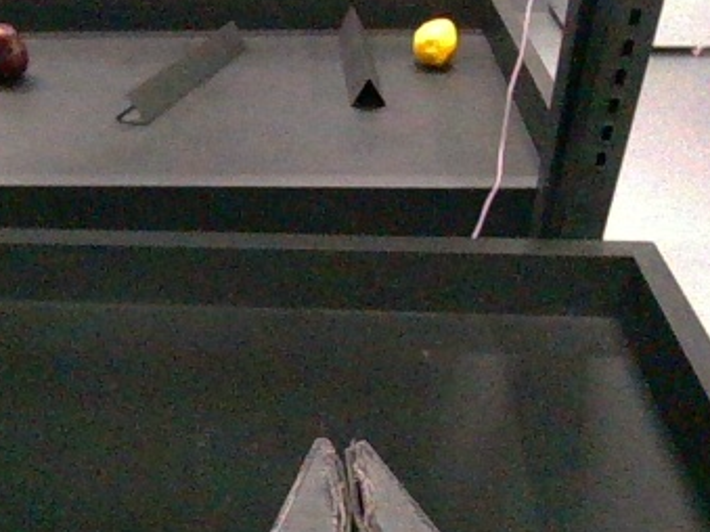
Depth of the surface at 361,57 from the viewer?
126 cm
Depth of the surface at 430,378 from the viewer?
73 cm
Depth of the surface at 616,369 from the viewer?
75 cm
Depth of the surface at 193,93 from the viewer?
123 cm
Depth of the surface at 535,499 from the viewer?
62 cm
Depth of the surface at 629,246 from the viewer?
79 cm
